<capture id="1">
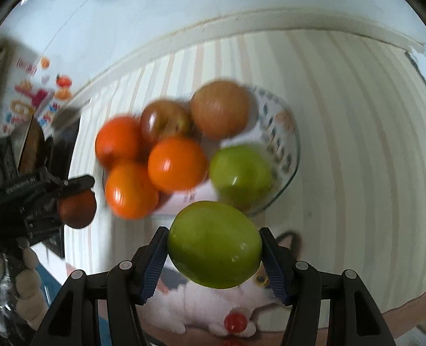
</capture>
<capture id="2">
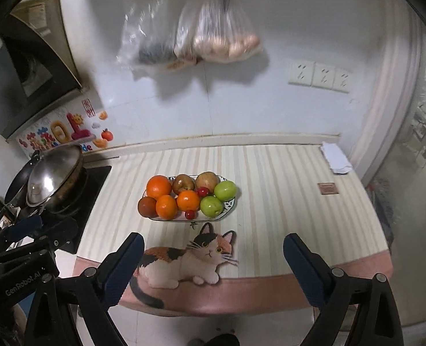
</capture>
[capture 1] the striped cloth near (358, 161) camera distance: 15.7 cm.
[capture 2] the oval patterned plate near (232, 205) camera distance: 46.6 cm.
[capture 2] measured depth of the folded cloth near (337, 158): 55.6 cm.
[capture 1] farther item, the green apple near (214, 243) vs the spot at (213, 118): The spot at (213, 118).
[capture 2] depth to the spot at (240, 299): 31.7 cm.
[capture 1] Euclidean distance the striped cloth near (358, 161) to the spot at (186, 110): 20.9 cm.
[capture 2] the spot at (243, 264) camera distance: 37.7 cm.
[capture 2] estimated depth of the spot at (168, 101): 56.6 cm.
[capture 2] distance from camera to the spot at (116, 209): 52.3 cm.
